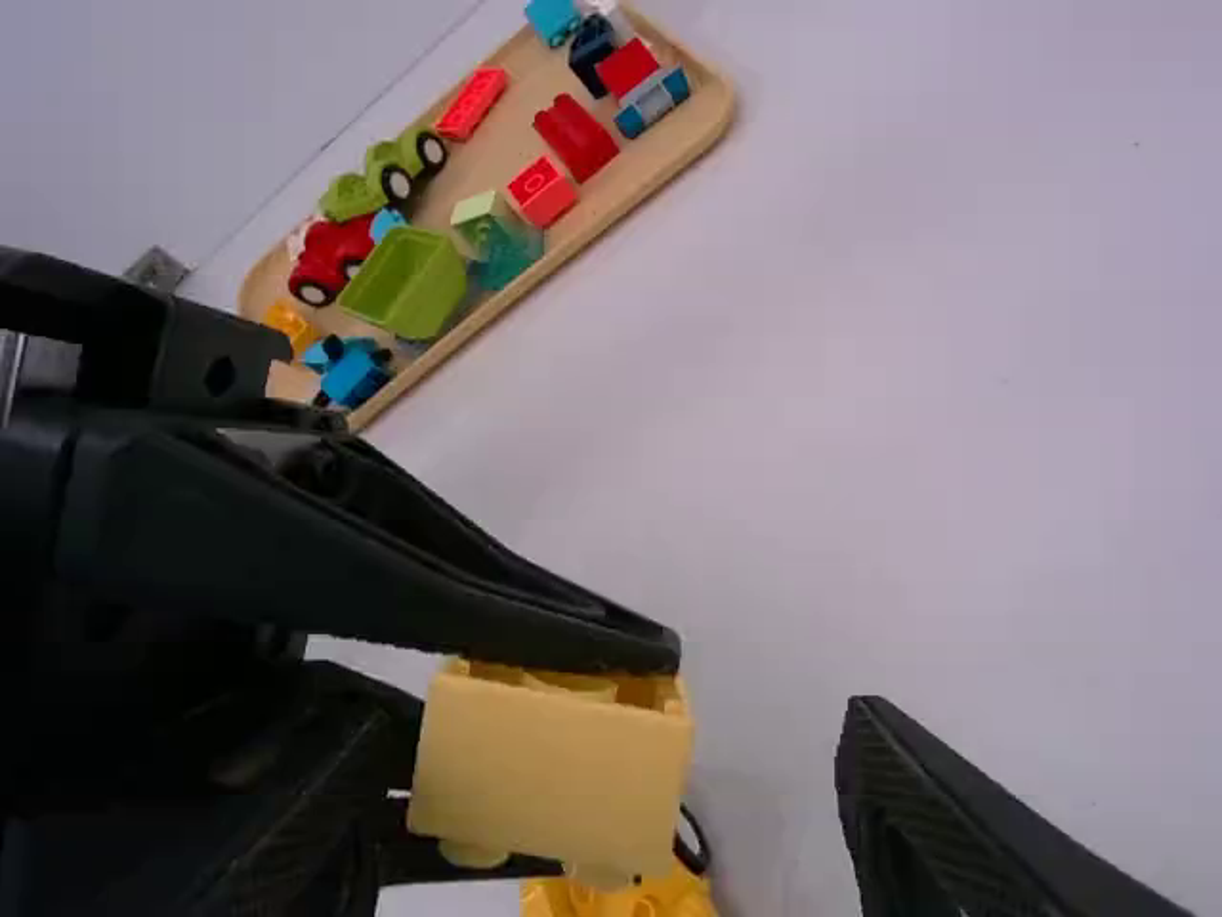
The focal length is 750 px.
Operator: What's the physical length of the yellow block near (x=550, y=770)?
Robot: 3 cm.
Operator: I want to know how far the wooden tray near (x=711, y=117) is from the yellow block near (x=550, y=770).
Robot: 42 cm.
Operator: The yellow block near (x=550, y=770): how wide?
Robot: 2 cm.
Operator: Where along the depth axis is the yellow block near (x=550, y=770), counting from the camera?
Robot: 9 cm.
